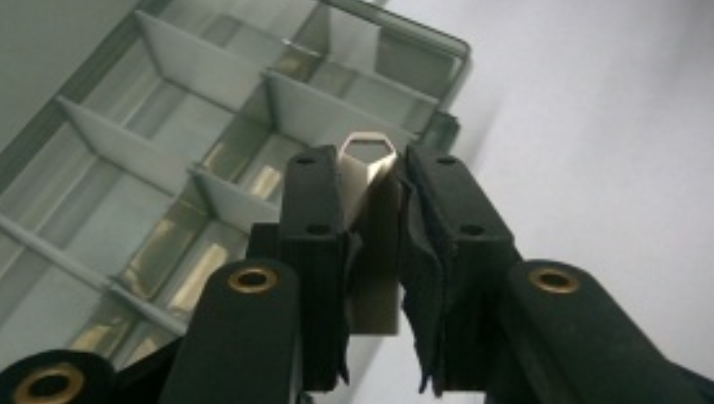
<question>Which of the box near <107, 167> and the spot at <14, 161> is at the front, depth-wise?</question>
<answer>The spot at <14, 161>.</answer>
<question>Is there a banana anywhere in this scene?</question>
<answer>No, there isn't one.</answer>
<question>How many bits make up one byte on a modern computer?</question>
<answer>Eight bits</answer>
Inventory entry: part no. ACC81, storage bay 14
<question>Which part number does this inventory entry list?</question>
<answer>ACC81</answer>
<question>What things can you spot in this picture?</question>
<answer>A black two-fingered gripper, a small shiny metallic piece between its fingers, and a clear box split into compartments.</answer>
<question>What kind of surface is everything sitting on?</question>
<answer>It's a plain, smooth, pale whitish-grey surface.</answer>
